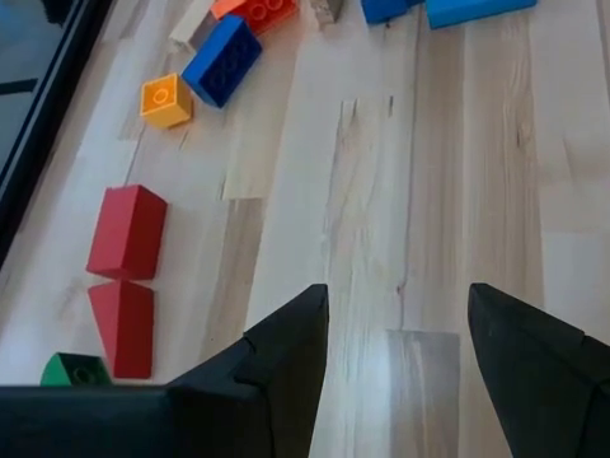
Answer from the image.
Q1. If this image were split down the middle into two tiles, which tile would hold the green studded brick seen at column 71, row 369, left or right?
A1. left

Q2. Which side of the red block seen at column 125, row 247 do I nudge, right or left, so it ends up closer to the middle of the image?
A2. left

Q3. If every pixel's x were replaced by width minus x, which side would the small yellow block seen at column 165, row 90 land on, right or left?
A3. right

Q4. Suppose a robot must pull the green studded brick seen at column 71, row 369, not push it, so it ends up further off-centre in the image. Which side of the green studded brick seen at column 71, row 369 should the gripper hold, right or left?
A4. left

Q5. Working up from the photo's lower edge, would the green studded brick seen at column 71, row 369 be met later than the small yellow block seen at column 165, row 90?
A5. no

